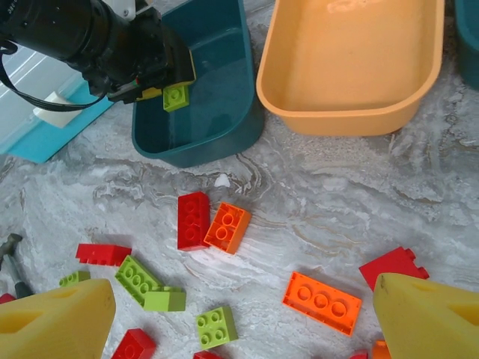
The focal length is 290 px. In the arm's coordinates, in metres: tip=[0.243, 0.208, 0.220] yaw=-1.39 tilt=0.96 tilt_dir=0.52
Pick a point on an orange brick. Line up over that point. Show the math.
Orange brick: at (326, 304)
Where the gripper would land: (337, 305)
Offset right in the image ≈ -0.010 m
Offset up in the image ≈ 0.001 m
Image right, in the arm's axes = (cos(yaw), sin(yaw)) = (cos(-1.39), sin(-1.39)) = (0.180, -0.984)
Image up, in the arm's axes = (-sin(yaw), cos(yaw)) = (0.984, 0.180)
Move = offset right × image right + offset up × image up = -0.010 × (0.180, -0.984) + 0.001 × (0.984, 0.180) = (-0.001, 0.010) m
Goal = tip + move = (0.243, 0.208) + (-0.001, 0.010) = (0.242, 0.218) m
Length of the move = √((-0.001)² + 0.010²) = 0.010 m
Already lined up (within 0.02 m)? 0.010 < 0.02, so yes
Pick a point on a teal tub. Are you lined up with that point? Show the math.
Teal tub: at (221, 123)
Where the gripper would land: (337, 305)
Offset right in the image ≈ -0.116 m
Offset up in the image ≈ 0.228 m
Image right, in the arm's axes = (cos(yaw), sin(yaw)) = (cos(-1.39), sin(-1.39)) = (0.180, -0.984)
Image up, in the arm's axes = (-sin(yaw), cos(yaw)) = (0.984, 0.180)
Move = offset right × image right + offset up × image up = -0.116 × (0.180, -0.984) + 0.228 × (0.984, 0.180) = (0.203, 0.155) m
Goal = tip + move = (0.243, 0.208) + (0.203, 0.155) = (0.446, 0.363) m
Length of the move = √(0.203² + 0.155²) = 0.255 m
Lined up (within 0.02 m)? 0.255 ≥ 0.02, so no
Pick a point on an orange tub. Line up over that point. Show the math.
Orange tub: at (349, 66)
Where the gripper would land: (337, 305)
Offset right in the image ≈ 0.052 m
Offset up in the image ≈ 0.255 m
Image right, in the arm's axes = (cos(yaw), sin(yaw)) = (cos(-1.39), sin(-1.39)) = (0.180, -0.984)
Image up, in the arm's axes = (-sin(yaw), cos(yaw)) = (0.984, 0.180)
Move = offset right × image right + offset up × image up = 0.052 × (0.180, -0.984) + 0.255 × (0.984, 0.180) = (0.260, -0.005) m
Goal = tip + move = (0.243, 0.208) + (0.260, -0.005) = (0.503, 0.203) m
Length of the move = √(0.260² + (-0.005)²) = 0.260 m
Already lined up (within 0.02 m)? 0.260 ≥ 0.02, so no
